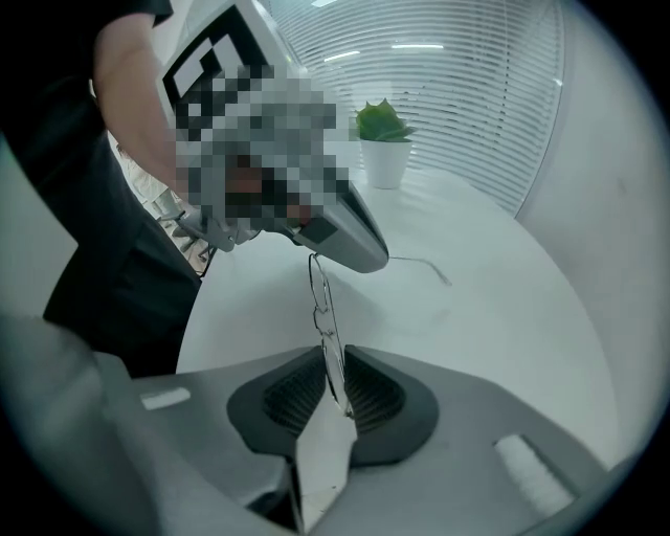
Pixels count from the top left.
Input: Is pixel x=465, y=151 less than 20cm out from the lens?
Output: no
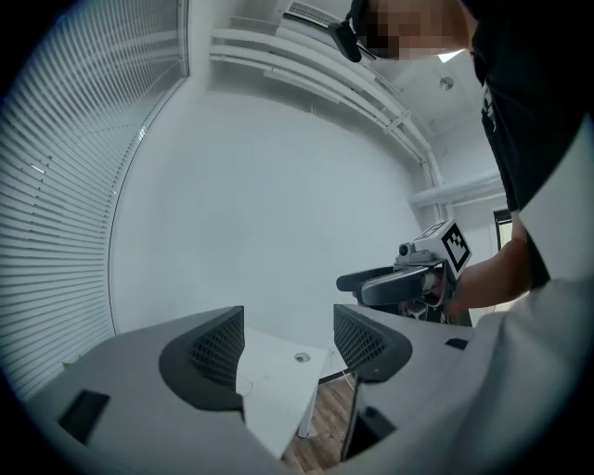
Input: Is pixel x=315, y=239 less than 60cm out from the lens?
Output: no
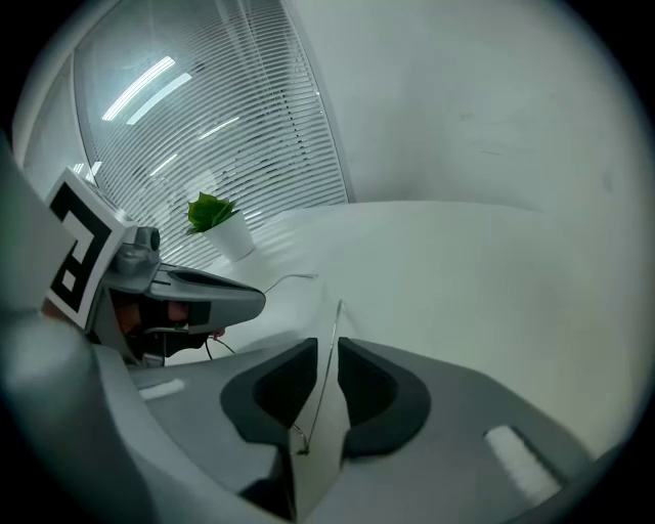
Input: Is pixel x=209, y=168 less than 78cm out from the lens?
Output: yes
